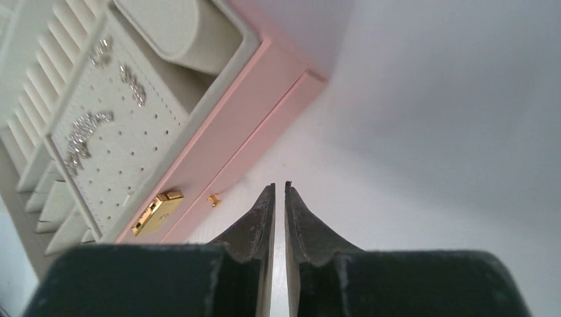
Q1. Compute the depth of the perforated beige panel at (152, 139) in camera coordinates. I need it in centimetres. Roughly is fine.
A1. Estimated at 15 cm.

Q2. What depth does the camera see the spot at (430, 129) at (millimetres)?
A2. I'd say 156 mm.

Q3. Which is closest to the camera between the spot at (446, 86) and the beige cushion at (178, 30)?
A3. The beige cushion at (178, 30) is nearer the lens.

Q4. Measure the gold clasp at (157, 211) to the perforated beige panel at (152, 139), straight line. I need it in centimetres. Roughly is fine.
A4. The distance is about 4 cm.

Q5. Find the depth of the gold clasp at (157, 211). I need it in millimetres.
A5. Close to 156 mm.

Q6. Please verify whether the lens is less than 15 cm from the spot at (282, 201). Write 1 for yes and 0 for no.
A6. 0

